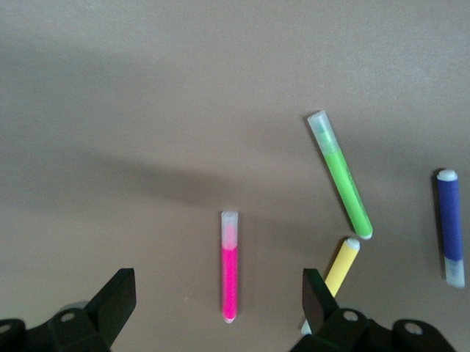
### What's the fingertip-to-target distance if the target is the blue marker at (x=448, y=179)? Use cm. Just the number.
22.6

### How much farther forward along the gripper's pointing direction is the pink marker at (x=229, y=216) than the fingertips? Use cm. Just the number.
11.3

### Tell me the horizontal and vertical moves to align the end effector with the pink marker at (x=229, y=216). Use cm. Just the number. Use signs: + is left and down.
[-0.3, -1.6]

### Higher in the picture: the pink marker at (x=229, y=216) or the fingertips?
the pink marker at (x=229, y=216)

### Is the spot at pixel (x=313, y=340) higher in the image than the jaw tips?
no

